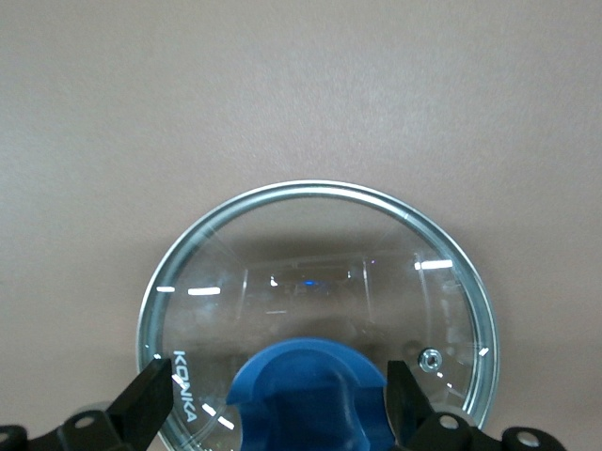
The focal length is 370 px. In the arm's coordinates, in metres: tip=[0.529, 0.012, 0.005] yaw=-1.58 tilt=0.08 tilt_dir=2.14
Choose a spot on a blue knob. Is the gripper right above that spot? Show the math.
Blue knob: pixel (310, 394)
Spot straight below the gripper: (281, 367)
Offset right in the picture ~ 0.014 m
Offset up in the picture ~ -0.001 m
Picture right, in the arm's axes = (cos(yaw), sin(yaw)) = (cos(-1.58), sin(-1.58)) = (-0.009, -1.000)
Picture up, in the arm's axes = (-sin(yaw), cos(yaw)) = (1.000, -0.009)
Move = offset right * picture right + offset up * picture up = 0.014 * (-0.009, -1.000) + (-0.001) * (1.000, -0.009) = (-0.001, -0.014) m
Target = tip + move = (0.529, 0.012) + (-0.001, -0.014) = (0.528, -0.002) m
Distance to move = sqrt((-0.001)**2 + (-0.014)**2) = 0.014 m
Lined up (within 0.02 m)? 0.014 < 0.02, so yes
